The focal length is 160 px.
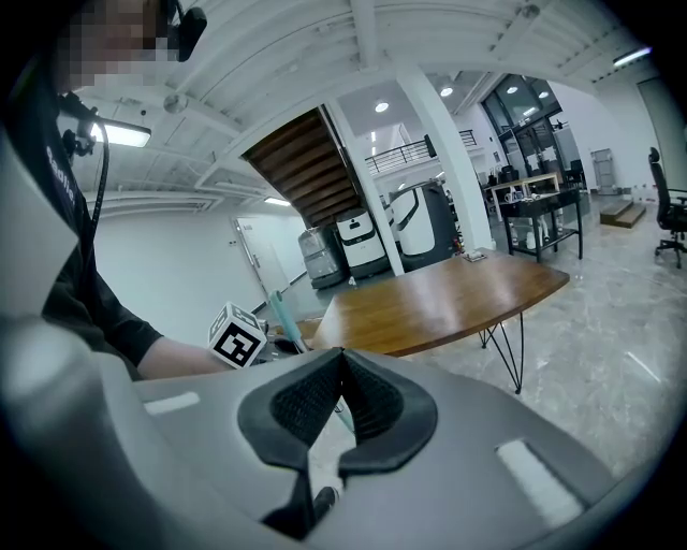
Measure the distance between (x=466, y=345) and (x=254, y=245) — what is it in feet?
13.392

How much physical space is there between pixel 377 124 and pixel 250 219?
19.156ft

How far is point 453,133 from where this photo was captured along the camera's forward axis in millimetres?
1101

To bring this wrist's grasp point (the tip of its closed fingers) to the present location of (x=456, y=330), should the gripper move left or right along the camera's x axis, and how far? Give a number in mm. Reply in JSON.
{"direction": "right", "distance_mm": 326}

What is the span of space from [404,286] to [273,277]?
366.6 cm

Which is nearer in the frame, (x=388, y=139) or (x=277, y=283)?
(x=277, y=283)

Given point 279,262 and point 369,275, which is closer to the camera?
point 369,275

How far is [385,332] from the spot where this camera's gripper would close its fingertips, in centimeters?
46.4

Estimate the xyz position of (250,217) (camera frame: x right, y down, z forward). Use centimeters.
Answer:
(-231.2, -124.9, 359.9)

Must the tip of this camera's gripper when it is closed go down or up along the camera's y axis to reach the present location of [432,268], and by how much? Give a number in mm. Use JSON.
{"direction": "up", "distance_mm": 53}

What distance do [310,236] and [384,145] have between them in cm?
674.3

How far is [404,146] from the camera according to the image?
597.9cm

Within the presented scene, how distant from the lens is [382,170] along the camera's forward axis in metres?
6.334

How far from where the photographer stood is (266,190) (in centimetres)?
320.3

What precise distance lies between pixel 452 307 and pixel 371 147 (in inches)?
321.50

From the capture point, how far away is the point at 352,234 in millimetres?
2421

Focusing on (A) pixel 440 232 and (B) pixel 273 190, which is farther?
(B) pixel 273 190

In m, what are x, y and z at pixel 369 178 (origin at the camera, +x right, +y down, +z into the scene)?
(0.272, -0.941, 1.576)

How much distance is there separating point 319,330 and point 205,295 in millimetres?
2510

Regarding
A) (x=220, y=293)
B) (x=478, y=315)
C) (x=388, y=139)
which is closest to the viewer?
(x=478, y=315)

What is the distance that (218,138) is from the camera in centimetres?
141.4

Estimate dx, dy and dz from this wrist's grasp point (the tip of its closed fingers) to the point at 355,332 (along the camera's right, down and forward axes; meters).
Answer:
(0.051, 0.189, 0.476)

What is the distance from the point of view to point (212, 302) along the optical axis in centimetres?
216.2

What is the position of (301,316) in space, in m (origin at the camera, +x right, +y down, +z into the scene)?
(-0.582, 0.656, 2.105)

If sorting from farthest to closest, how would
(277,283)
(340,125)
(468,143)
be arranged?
(468,143) → (277,283) → (340,125)

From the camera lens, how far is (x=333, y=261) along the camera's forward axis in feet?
9.128

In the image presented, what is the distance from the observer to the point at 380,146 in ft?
20.822
